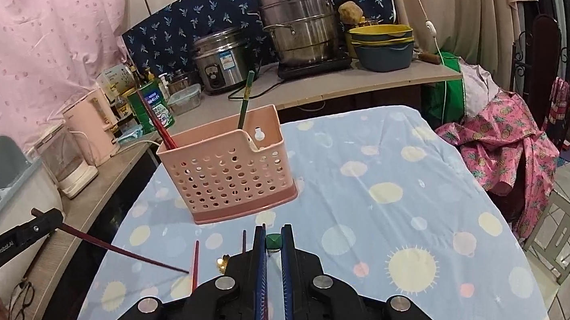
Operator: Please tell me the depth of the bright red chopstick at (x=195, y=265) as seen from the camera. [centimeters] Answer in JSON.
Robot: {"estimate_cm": 34.3}
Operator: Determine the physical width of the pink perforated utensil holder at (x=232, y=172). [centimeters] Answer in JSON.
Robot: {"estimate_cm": 18.1}
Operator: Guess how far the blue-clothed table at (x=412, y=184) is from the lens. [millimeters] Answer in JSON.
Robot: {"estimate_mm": 355}
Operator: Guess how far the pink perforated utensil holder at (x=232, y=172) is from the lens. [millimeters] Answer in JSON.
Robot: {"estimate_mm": 362}
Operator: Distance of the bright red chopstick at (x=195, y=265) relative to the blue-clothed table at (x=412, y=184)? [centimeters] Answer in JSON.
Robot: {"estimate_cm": 35.9}
